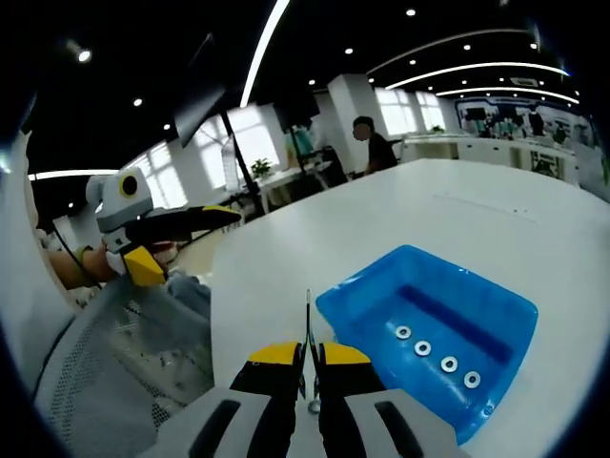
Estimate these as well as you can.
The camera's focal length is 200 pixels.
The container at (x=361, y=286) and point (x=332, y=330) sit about 0.06 meters from each other.
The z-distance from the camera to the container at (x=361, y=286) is 0.19 meters.
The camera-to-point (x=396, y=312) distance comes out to 0.19 meters.
